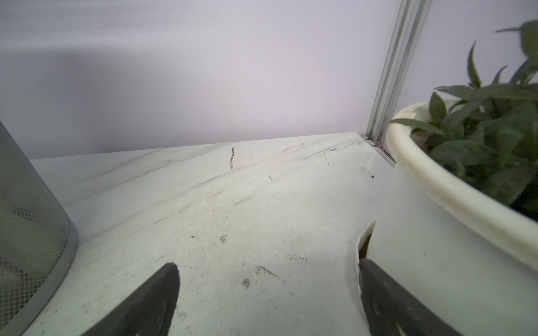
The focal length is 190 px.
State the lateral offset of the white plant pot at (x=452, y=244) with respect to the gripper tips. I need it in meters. Right by 0.086 meters.
